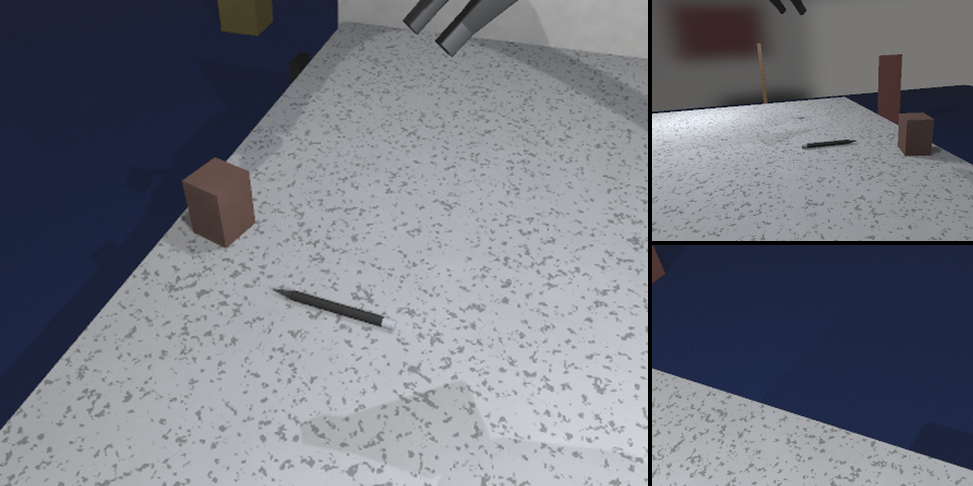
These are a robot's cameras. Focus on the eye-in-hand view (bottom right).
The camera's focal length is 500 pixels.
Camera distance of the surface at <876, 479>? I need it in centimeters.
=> 48.1 cm
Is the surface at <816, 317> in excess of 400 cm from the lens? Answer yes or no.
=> no
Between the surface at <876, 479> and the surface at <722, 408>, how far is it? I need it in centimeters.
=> 22.1 cm
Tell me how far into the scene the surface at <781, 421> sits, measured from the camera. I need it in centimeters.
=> 57.0 cm
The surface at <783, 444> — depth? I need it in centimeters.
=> 54.2 cm
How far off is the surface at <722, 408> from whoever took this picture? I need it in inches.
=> 23.9 in
